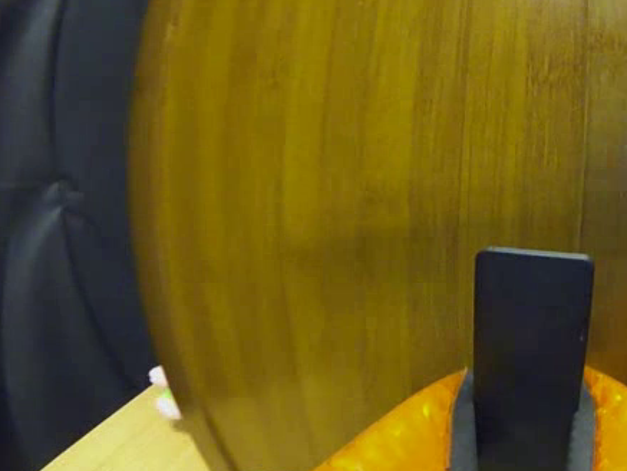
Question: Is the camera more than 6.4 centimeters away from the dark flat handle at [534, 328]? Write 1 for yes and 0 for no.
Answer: 1

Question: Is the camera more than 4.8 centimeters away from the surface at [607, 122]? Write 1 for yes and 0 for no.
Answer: 1

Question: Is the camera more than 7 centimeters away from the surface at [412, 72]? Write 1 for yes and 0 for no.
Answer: 1

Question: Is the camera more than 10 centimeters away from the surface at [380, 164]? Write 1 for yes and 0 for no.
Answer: 1

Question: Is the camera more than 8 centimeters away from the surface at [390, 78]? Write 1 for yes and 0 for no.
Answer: 1

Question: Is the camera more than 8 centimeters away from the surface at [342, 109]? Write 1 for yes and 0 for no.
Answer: 1

